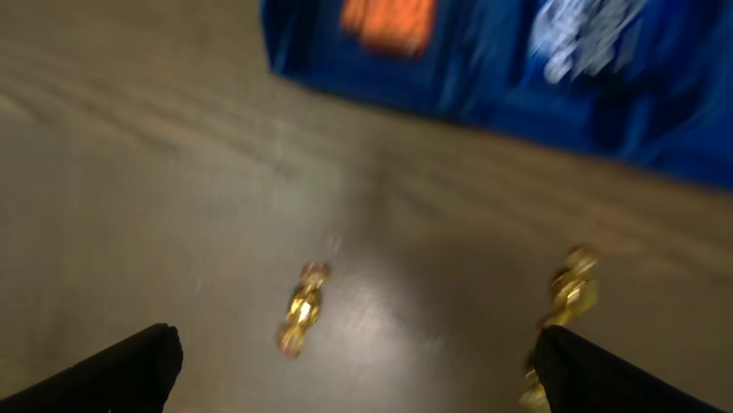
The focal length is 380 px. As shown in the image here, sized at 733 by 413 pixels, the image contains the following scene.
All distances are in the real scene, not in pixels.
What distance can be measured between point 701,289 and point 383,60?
25.6 cm

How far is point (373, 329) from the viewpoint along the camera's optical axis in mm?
249

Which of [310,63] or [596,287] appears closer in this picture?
[310,63]

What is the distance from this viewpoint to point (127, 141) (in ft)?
0.801

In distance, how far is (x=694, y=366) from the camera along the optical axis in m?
0.249

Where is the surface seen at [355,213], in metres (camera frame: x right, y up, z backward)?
(-0.006, -0.002, -0.245)

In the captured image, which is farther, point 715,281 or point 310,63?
point 715,281

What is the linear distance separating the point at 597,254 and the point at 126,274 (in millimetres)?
312

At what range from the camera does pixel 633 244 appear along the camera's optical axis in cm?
24.5

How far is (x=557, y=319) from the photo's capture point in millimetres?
245

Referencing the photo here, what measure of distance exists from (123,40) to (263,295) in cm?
18.9

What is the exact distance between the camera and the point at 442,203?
244 millimetres

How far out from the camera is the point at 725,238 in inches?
9.64

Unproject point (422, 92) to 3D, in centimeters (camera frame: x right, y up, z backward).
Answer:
(3.3, 6.7, -21.2)

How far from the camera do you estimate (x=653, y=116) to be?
0.196 metres

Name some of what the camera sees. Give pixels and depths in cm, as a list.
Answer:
- bench (138,207): 24.6 cm

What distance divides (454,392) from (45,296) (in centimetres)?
28.1
